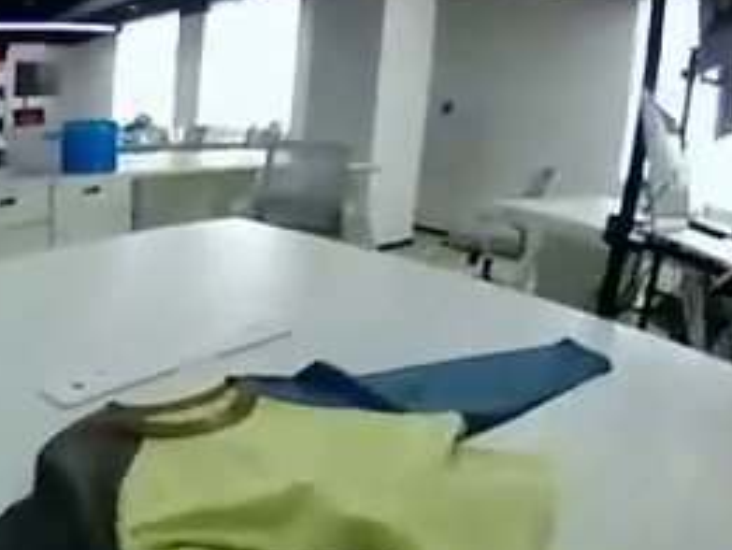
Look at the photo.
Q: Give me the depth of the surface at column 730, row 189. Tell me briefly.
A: Maybe 3.83 m.
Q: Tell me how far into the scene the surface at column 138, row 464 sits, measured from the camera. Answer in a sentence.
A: It's roughly 0.39 m from the lens.
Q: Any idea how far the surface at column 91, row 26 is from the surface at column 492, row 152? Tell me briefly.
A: Around 4.91 m, point to point.
